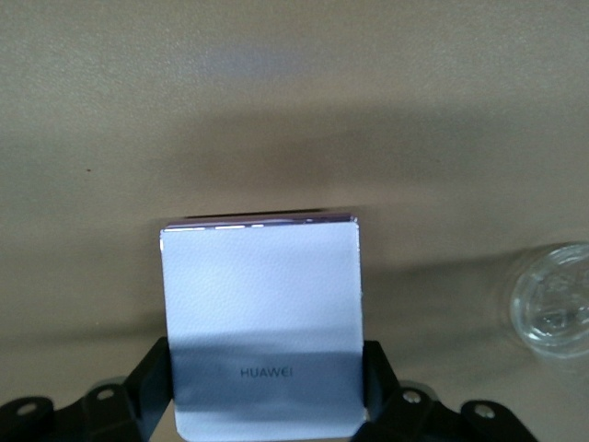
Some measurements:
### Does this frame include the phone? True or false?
True

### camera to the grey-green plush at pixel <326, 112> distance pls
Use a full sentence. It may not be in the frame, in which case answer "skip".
skip

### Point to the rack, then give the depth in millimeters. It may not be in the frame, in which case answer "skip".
skip

